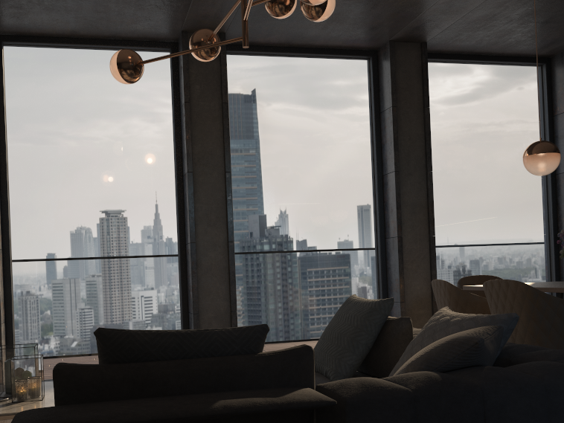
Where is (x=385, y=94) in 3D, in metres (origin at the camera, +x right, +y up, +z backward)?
(0.96, 1.09, -6.32)

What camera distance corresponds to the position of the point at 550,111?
6966 millimetres

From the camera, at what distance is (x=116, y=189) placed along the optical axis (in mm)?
5692

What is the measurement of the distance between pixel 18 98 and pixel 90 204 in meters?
1.06

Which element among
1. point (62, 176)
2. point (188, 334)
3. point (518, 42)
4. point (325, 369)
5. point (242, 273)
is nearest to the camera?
point (188, 334)

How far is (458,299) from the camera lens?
4122 millimetres

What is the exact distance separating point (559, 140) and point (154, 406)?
20.2 ft

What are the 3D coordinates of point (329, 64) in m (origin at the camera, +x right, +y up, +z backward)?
(0.45, 1.38, -6.38)

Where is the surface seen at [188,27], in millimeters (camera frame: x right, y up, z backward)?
(-787, 1535, -5640)

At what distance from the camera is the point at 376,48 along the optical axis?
6448 millimetres

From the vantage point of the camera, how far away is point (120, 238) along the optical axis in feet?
18.6

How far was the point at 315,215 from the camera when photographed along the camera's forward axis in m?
6.19

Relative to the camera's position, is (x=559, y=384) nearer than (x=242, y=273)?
Yes

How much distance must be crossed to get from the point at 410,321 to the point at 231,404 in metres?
1.58

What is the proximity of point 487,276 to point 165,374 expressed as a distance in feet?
13.2

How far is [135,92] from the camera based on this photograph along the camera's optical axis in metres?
5.83

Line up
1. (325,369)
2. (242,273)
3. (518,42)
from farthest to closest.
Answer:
(518,42) → (242,273) → (325,369)

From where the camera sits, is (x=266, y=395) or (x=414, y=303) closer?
(x=266, y=395)

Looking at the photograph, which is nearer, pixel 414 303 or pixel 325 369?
pixel 325 369

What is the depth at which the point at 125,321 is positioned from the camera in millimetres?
5598

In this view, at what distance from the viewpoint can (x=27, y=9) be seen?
5.07 meters

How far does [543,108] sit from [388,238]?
7.33 ft

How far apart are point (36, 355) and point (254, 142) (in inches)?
127
